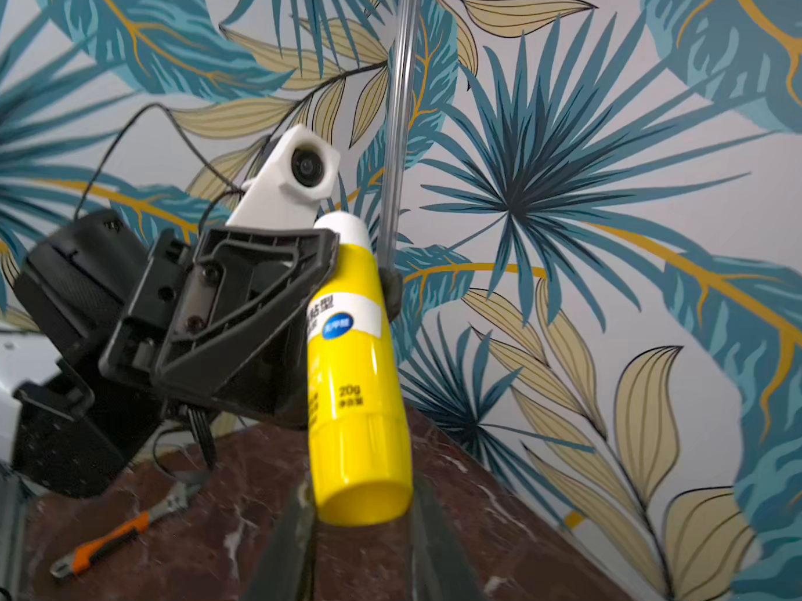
Which way and how far, horizontally and vertically, to line the fingers up with the small yellow cylindrical glue stick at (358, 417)? No need to be exact.

Left: 0 cm, up: 2 cm.

